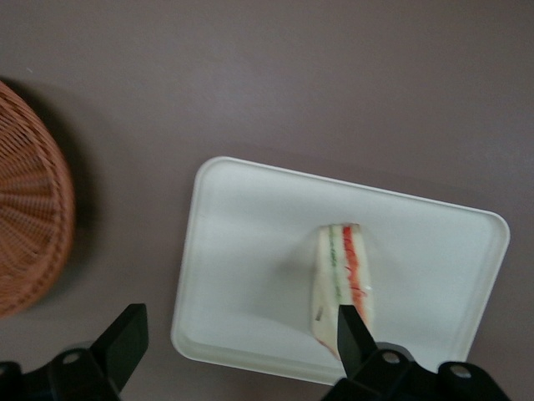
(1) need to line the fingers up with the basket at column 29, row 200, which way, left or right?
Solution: Left!
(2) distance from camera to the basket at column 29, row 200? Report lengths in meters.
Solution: 0.376 metres.
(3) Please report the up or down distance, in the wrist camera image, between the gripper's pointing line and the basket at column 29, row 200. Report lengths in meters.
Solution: 0.021 metres up in the wrist view.
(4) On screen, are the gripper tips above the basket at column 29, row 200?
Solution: No.
